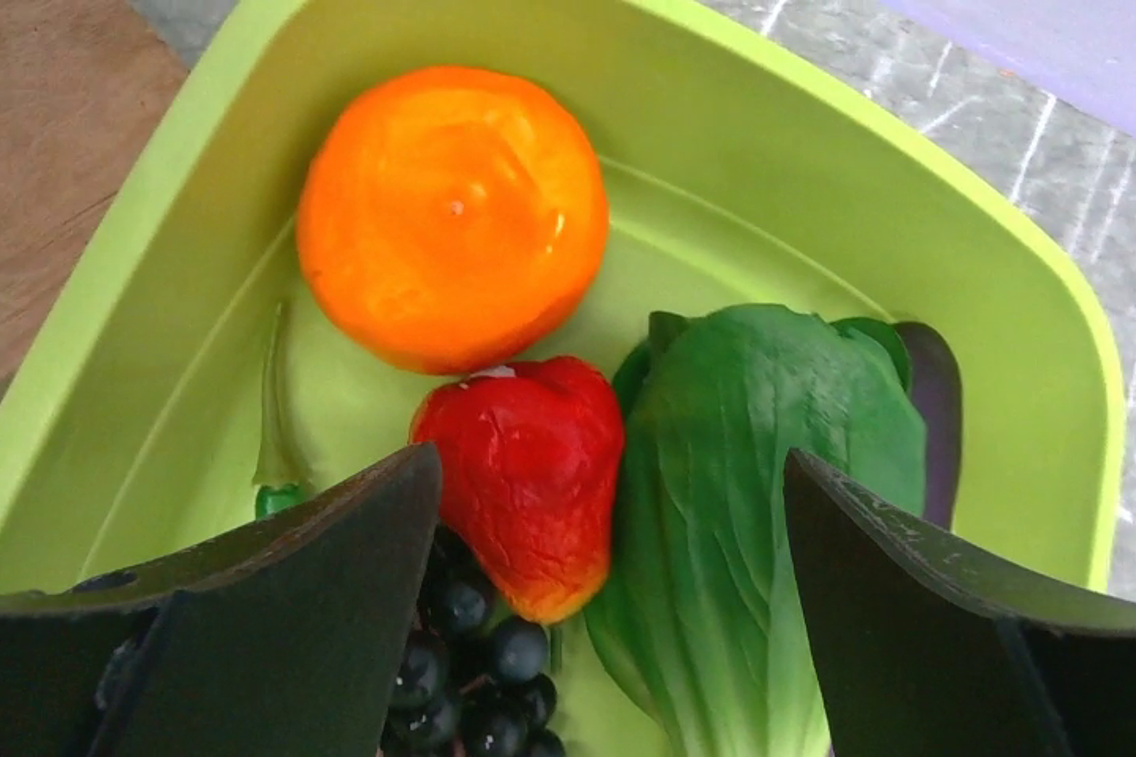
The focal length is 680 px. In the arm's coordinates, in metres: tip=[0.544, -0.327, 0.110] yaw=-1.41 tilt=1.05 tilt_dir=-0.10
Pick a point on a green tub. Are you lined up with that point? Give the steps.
Green tub: pixel (950, 205)
Where the gripper would land, going straight down: (567, 460)
Error right in the image ≈ 0.112 m
Error up in the image ≈ 0.079 m
Image right, in the arm's axes = (cos(yaw), sin(yaw)) = (cos(-1.41), sin(-1.41)) = (0.160, -0.987)
Image up, in the arm's axes = (-sin(yaw), cos(yaw)) = (0.987, 0.160)
Move = error right × image right + error up × image up = 0.112 × (0.160, -0.987) + 0.079 × (0.987, 0.160) = (0.096, -0.098) m
Target = tip + move = (0.544, -0.327) + (0.096, -0.098) = (0.640, -0.425) m
Distance to move = √(0.096² + (-0.098)²) = 0.137 m
Lined up (within 0.02 m)? 0.137 ≥ 0.02, so no
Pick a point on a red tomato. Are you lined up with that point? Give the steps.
Red tomato: pixel (524, 458)
Where the gripper would land, going straight down: (567, 460)
Error right in the image ≈ -0.012 m
Error up in the image ≈ 0.001 m
Image right, in the arm's axes = (cos(yaw), sin(yaw)) = (cos(-1.41), sin(-1.41)) = (0.160, -0.987)
Image up, in the arm's axes = (-sin(yaw), cos(yaw)) = (0.987, 0.160)
Move = error right × image right + error up × image up = -0.012 × (0.160, -0.987) + 0.001 × (0.987, 0.160) = (-0.001, 0.012) m
Target = tip + move = (0.544, -0.327) + (-0.001, 0.012) = (0.543, -0.315) m
Distance to move = √((-0.001)² + 0.012²) = 0.012 m
Lined up (within 0.02 m)? 0.012 < 0.02, so yes
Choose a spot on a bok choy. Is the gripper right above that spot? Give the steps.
Bok choy: pixel (761, 442)
Where the gripper would land, going straight down: (567, 460)
Error right in the image ≈ 0.047 m
Error up in the image ≈ 0.005 m
Image right, in the arm's axes = (cos(yaw), sin(yaw)) = (cos(-1.41), sin(-1.41)) = (0.160, -0.987)
Image up, in the arm's axes = (-sin(yaw), cos(yaw)) = (0.987, 0.160)
Move = error right × image right + error up × image up = 0.047 × (0.160, -0.987) + 0.005 × (0.987, 0.160) = (0.012, -0.046) m
Target = tip + move = (0.544, -0.327) + (0.012, -0.046) = (0.556, -0.373) m
Distance to move = √(0.012² + (-0.046)²) = 0.048 m
Lined up (within 0.02 m)? 0.048 ≥ 0.02, so no
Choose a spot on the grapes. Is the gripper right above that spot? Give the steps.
Grapes: pixel (477, 663)
Where the gripper would land, going straight down: (567, 460)
Error right in the image ≈ -0.016 m
Error up in the image ≈ -0.056 m
Image right, in the arm's axes = (cos(yaw), sin(yaw)) = (cos(-1.41), sin(-1.41)) = (0.160, -0.987)
Image up, in the arm's axes = (-sin(yaw), cos(yaw)) = (0.987, 0.160)
Move = error right × image right + error up × image up = -0.016 × (0.160, -0.987) + (-0.056) × (0.987, 0.160) = (-0.058, 0.007) m
Target = tip + move = (0.544, -0.327) + (-0.058, 0.007) = (0.486, -0.320) m
Distance to move = √((-0.058)² + 0.007²) = 0.058 m
Lined up (within 0.02 m)? 0.058 ≥ 0.02, so no
